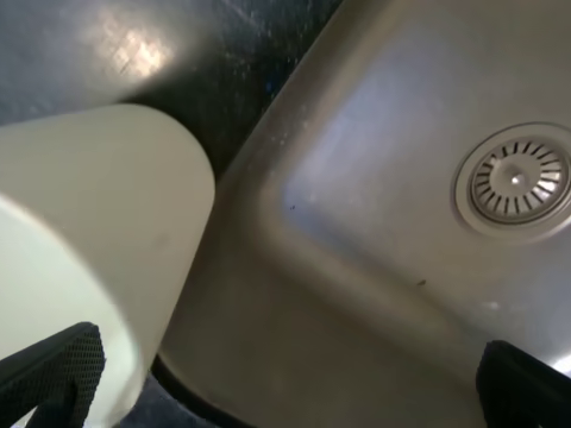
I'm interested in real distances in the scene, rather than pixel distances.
Point (558,392) lies at a distance from point (86,351) of about 10 centimetres.
Point (64,345) lies at a distance from point (88,347) of about 1 centimetre.
The z-distance from the camera to point (64,345) is 8 centimetres.
